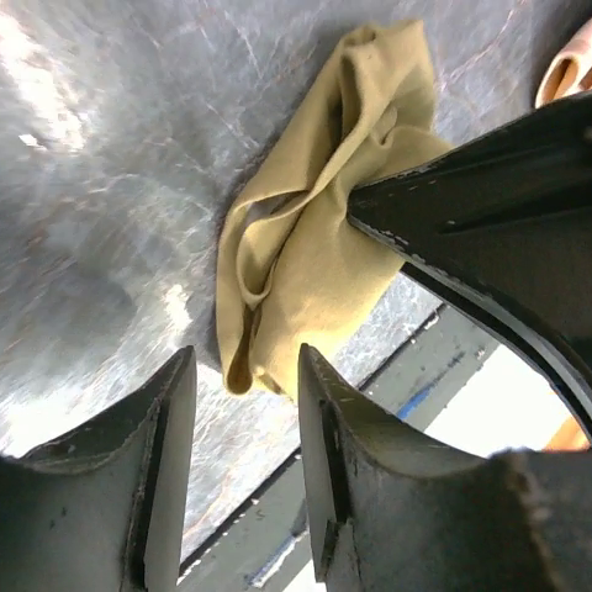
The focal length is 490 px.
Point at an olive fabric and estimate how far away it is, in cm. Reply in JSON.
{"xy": [304, 276], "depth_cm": 16.4}
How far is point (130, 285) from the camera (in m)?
0.145
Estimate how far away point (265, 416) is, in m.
0.224
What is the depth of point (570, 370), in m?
0.112
